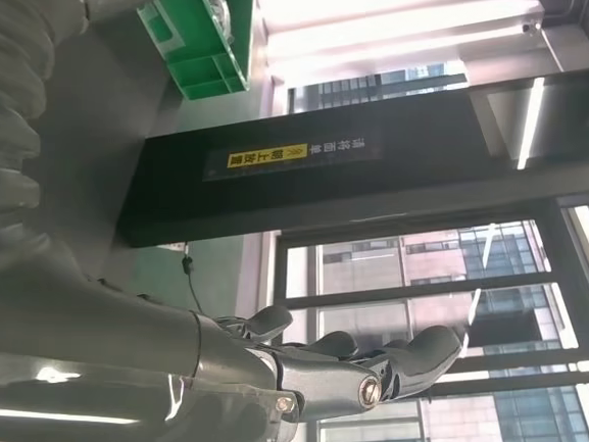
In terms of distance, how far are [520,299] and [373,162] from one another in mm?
2963

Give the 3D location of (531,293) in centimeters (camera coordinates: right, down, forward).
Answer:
(167.2, 51.1, 292.5)

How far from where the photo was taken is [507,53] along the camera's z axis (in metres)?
3.326

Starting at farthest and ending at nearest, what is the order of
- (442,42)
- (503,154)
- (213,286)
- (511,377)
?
(442,42) > (511,377) > (213,286) > (503,154)

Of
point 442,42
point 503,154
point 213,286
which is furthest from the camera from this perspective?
point 442,42

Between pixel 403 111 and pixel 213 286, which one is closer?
pixel 403 111

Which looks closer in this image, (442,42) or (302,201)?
(302,201)

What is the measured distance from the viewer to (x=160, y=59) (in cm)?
65.5

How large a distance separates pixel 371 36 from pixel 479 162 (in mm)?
3519

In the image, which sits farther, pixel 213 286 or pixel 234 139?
pixel 213 286

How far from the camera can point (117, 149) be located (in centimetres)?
51.5

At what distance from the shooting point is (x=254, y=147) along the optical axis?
20.16 inches

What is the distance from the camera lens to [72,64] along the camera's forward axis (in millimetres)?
463

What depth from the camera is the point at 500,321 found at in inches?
113.94

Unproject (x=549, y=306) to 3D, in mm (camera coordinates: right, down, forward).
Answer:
(1752, 588, 2827)

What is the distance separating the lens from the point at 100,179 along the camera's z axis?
18.85 inches

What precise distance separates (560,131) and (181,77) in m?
0.542

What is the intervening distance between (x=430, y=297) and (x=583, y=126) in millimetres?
2944

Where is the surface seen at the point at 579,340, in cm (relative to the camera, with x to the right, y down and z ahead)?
(176.4, 74.0, 252.3)

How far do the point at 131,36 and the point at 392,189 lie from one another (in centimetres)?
39.4

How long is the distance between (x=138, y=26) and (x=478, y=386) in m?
2.716

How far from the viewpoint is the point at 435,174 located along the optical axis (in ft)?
1.404

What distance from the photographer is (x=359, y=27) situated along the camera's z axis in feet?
11.672
